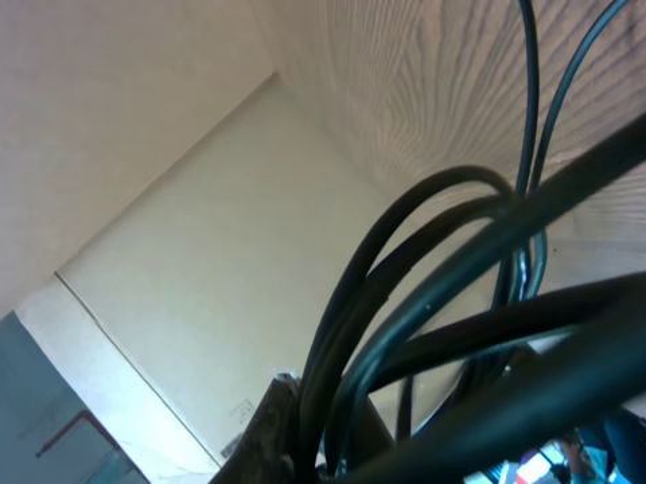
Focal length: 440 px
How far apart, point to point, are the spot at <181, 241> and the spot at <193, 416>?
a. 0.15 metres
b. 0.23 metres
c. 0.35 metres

c.

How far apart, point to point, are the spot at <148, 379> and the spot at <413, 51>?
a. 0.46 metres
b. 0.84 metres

b.

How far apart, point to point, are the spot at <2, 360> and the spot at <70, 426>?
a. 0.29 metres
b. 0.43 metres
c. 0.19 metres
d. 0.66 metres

b.

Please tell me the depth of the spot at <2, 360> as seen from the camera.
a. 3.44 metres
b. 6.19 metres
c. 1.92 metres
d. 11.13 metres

c.

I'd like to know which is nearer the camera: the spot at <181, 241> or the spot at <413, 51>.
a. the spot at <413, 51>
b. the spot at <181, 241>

a.

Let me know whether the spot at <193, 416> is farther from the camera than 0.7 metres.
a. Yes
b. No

a.

